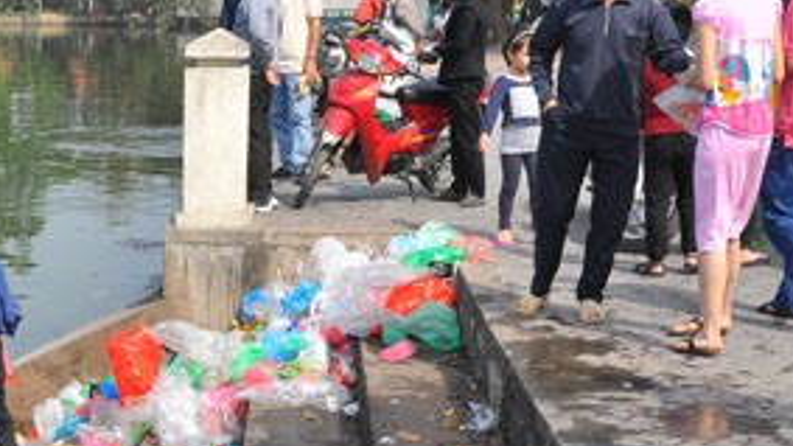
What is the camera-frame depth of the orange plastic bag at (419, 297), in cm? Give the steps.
Edge pixels: (383, 303), (456, 287)
Real size across the view ≈ 34.2 cm
Size in pixels = √((456 - 383)² + (303 - 287)²) = 75 px
Focal length ≈ 1530 px
Depth = focal length · real size / size in pixels = 1530 · 34.2 / 75 = 697.7 cm
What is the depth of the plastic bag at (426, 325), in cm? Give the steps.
Edge pixels: (383, 321), (461, 335)
Real size across the view ≈ 35.5 cm
Size in pixels = √((461 - 383)² + (335 - 321)²) = 79 px
Depth = focal length · real size / size in pixels = 1530 · 35.5 / 79 = 687.5 cm
